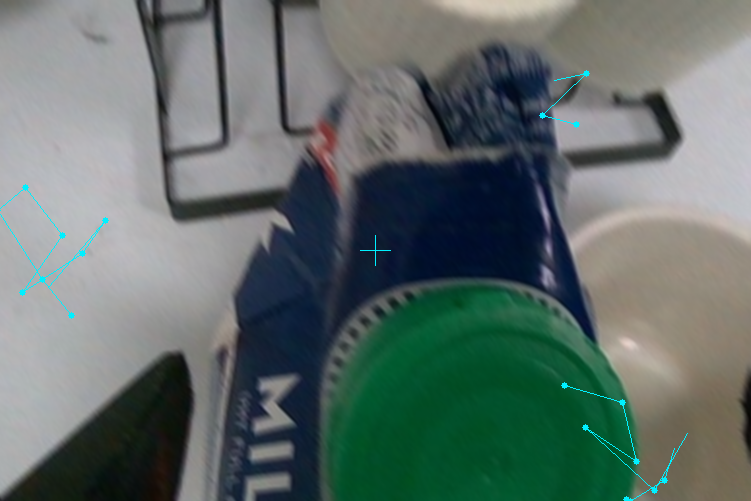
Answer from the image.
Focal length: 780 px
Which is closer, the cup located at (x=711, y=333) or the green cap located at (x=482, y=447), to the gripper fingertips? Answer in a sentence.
The green cap, it's closer.

